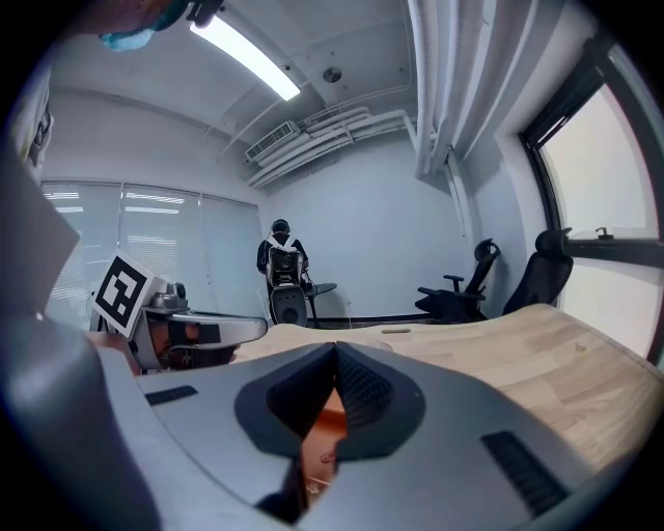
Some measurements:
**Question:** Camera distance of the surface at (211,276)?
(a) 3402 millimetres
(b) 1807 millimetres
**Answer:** b

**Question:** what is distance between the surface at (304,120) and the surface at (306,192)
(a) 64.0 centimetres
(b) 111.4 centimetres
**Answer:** b

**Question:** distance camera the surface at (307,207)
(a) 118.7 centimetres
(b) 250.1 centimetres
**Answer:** b

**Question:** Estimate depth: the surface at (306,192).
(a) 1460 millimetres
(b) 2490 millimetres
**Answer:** b

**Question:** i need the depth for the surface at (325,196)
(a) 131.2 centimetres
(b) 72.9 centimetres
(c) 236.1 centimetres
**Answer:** c

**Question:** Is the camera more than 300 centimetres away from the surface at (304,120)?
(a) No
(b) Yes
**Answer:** a

